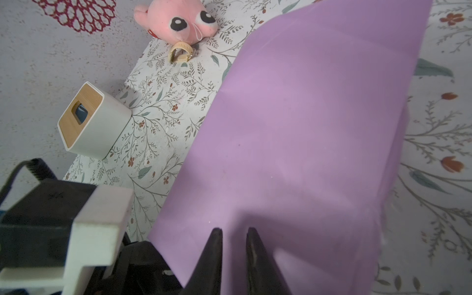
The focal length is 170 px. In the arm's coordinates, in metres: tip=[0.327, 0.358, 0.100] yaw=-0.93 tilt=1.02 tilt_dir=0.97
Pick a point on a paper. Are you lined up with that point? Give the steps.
Paper: pixel (306, 140)
Going straight down, the gripper lands at: (237, 237)
Gap right in the picture ≈ 0.049 m
Gap up in the picture ≈ 0.047 m
Picture right, in the arm's axes = (cos(yaw), sin(yaw)) = (cos(-0.93), sin(-0.93)) = (0.598, -0.802)
Picture up, in the arm's axes = (-sin(yaw), cos(yaw)) = (0.802, 0.598)
Move = gap right × picture right + gap up × picture up = 0.049 × (0.598, -0.802) + 0.047 × (0.802, 0.598) = (0.067, -0.011) m
Target = tip + move = (0.327, 0.358) + (0.067, -0.011) = (0.394, 0.347) m
Distance to move = √(0.067² + (-0.011)²) = 0.068 m
Lined up (within 0.02 m)? 0.068 ≥ 0.02, so no
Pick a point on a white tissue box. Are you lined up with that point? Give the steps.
White tissue box: pixel (91, 120)
Going straight down, the gripper lands at: (237, 237)
Gap right in the picture ≈ -0.312 m
Gap up in the picture ≈ 0.186 m
Picture right, in the arm's axes = (cos(yaw), sin(yaw)) = (cos(-0.93), sin(-0.93)) = (0.598, -0.802)
Picture up, in the arm's axes = (-sin(yaw), cos(yaw)) = (0.802, 0.598)
Move = gap right × picture right + gap up × picture up = -0.312 × (0.598, -0.802) + 0.186 × (0.802, 0.598) = (-0.037, 0.361) m
Target = tip + move = (0.327, 0.358) + (-0.037, 0.361) = (0.290, 0.719) m
Distance to move = √((-0.037)² + 0.361²) = 0.363 m
Lined up (within 0.02 m)? 0.363 ≥ 0.02, so no
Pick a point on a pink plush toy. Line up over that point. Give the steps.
Pink plush toy: pixel (176, 22)
Going straight down, the gripper lands at: (237, 237)
Gap right in the picture ≈ -0.110 m
Gap up in the picture ≈ 0.301 m
Picture right, in the arm's axes = (cos(yaw), sin(yaw)) = (cos(-0.93), sin(-0.93)) = (0.598, -0.802)
Picture up, in the arm's axes = (-sin(yaw), cos(yaw)) = (0.802, 0.598)
Move = gap right × picture right + gap up × picture up = -0.110 × (0.598, -0.802) + 0.301 × (0.802, 0.598) = (0.176, 0.268) m
Target = tip + move = (0.327, 0.358) + (0.176, 0.268) = (0.503, 0.626) m
Distance to move = √(0.176² + 0.268²) = 0.321 m
Already lined up (within 0.02 m)? 0.321 ≥ 0.02, so no
